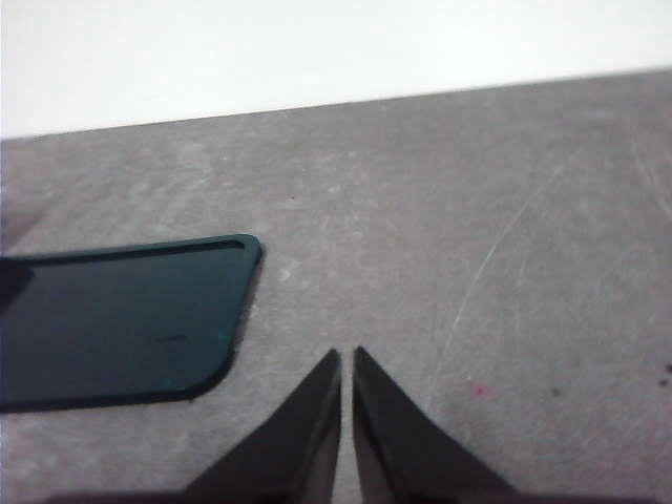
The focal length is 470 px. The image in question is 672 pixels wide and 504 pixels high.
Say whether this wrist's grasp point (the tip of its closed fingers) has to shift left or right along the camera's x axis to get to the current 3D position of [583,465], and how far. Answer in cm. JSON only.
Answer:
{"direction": "right", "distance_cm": 10.4}

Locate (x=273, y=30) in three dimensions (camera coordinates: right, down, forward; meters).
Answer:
(-0.095, -0.296, 0.640)

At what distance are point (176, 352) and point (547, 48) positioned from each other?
23.71 inches

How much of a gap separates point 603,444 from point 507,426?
0.041m

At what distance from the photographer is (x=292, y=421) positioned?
0.280 ft

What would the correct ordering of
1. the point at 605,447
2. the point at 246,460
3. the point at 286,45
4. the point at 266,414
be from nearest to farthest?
the point at 246,460 < the point at 605,447 < the point at 266,414 < the point at 286,45

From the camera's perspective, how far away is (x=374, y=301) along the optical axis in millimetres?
318

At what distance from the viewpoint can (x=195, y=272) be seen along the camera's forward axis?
36.6cm

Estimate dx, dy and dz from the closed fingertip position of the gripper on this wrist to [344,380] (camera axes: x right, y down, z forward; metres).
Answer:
(-0.001, 0.043, 0.141)

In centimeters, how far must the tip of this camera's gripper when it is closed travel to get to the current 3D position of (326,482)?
3.2

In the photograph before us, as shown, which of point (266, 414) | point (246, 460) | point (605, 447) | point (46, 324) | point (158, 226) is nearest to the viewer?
point (246, 460)

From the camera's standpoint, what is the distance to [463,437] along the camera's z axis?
228mm

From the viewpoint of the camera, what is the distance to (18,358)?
12.14 inches

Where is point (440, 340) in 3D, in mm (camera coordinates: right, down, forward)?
(57, 54, 281)

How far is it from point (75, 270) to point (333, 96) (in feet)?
1.413

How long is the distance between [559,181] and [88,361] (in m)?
0.394

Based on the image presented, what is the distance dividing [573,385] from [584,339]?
3.6cm

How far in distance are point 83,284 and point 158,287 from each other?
65mm

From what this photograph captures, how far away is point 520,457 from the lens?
216 mm

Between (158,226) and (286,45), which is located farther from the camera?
(286,45)

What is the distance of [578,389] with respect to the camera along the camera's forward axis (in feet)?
0.794

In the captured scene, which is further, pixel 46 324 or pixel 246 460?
pixel 46 324

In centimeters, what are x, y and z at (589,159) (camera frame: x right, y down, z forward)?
(23.2, -8.7, 45.0)

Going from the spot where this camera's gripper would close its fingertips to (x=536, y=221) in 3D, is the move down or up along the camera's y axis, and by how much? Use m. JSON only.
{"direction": "up", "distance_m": 0.053}

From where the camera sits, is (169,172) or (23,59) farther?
(23,59)

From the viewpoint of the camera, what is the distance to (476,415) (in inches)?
9.34

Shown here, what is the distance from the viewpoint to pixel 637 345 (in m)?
0.260
